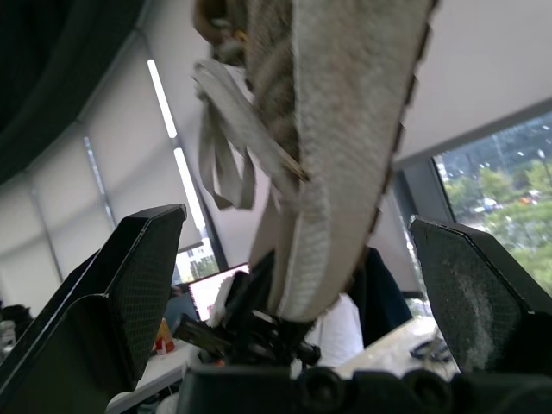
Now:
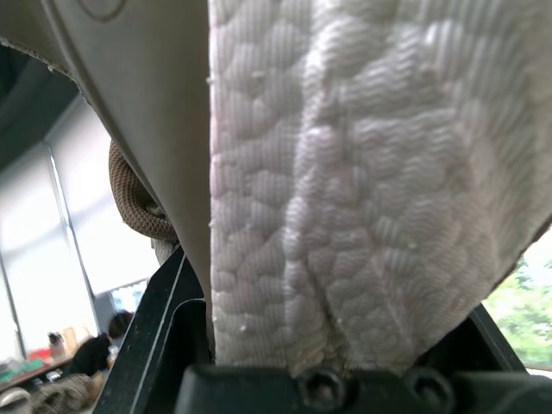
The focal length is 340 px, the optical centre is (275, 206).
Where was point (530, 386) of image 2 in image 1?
on the gripper
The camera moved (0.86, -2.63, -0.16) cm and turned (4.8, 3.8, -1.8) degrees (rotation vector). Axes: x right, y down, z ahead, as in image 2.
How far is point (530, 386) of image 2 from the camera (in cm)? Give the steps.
Match in image 1: it moves with the camera, so can't triangulate
Depth ~ 5.1 cm
